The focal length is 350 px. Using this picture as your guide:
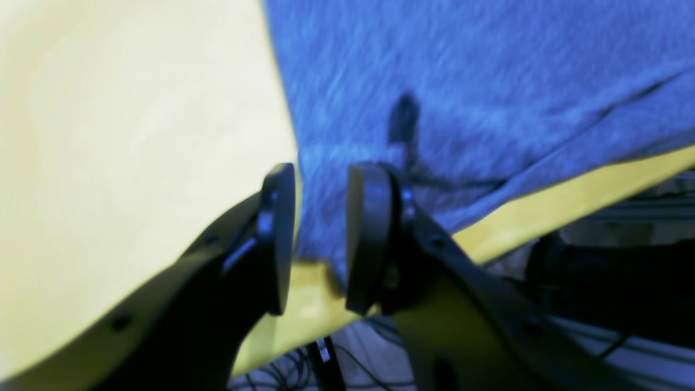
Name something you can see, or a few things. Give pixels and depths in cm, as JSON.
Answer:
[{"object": "T-shirt", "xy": [495, 72], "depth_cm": 23.2}]

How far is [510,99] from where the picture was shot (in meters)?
0.238

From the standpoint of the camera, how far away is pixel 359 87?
198mm

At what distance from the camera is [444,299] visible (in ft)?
0.248

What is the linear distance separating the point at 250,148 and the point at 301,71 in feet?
0.162

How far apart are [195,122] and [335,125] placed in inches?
2.81

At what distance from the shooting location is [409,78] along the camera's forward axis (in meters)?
0.209

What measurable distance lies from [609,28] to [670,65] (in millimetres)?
82

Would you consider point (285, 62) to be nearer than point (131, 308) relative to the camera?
No

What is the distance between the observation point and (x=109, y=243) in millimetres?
149

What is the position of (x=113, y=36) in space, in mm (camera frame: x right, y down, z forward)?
(-103, -70, 152)

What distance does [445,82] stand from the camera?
0.218m

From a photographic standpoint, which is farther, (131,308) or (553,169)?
(553,169)

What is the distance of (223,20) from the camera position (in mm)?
171

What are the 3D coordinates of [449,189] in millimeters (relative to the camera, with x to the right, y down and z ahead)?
(61, -3, 212)

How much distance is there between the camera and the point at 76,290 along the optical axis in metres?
0.143

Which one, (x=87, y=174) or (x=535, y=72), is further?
(x=535, y=72)

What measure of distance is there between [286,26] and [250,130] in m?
0.058
